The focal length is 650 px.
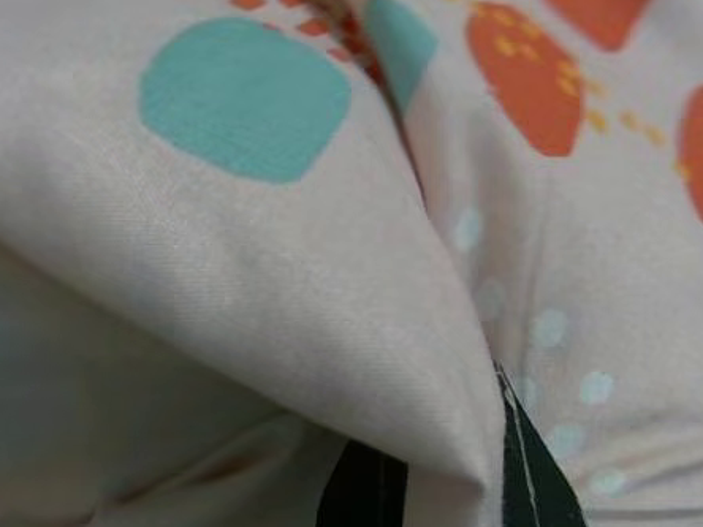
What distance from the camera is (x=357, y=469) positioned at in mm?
74

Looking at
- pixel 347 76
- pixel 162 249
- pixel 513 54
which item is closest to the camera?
pixel 162 249

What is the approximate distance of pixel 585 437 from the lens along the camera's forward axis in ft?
0.32

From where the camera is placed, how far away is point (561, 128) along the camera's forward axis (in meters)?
0.10

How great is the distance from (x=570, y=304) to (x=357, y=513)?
0.157 feet

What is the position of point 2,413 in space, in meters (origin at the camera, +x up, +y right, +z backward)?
(-0.020, -0.047, -0.088)

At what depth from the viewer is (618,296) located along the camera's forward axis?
10.0 cm

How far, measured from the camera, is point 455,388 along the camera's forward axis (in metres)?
0.06

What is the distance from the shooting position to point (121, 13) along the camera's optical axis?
0.08 meters

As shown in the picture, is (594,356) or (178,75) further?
(594,356)

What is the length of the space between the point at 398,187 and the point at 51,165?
1.49 inches

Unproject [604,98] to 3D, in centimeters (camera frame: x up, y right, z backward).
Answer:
(2.9, 4.4, -11.2)

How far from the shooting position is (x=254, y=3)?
0.291 feet

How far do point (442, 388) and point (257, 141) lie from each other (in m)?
0.03

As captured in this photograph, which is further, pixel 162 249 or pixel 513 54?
pixel 513 54

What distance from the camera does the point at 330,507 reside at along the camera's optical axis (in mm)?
72

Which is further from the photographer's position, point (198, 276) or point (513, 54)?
point (513, 54)

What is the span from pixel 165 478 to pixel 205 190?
0.163ft

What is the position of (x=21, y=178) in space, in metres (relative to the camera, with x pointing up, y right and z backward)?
(0.008, -0.031, -0.063)

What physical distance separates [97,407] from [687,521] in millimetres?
94

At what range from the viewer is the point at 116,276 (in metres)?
0.06

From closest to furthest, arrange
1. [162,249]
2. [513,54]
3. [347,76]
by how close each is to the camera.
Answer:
[162,249] < [347,76] < [513,54]

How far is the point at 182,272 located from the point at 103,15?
0.04 m
